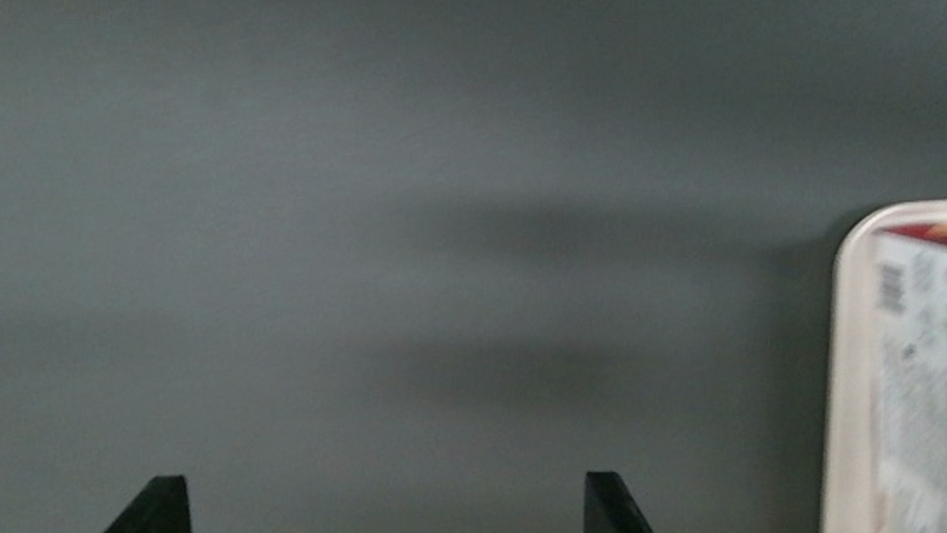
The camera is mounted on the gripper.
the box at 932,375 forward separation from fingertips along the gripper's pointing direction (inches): 7.2
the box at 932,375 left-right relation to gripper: right
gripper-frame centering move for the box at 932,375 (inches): right 10.9, down 1.5
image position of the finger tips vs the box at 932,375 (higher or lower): lower
